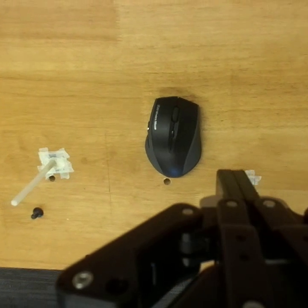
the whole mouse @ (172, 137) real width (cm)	7
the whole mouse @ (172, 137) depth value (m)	0.37
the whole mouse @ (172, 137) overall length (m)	0.10
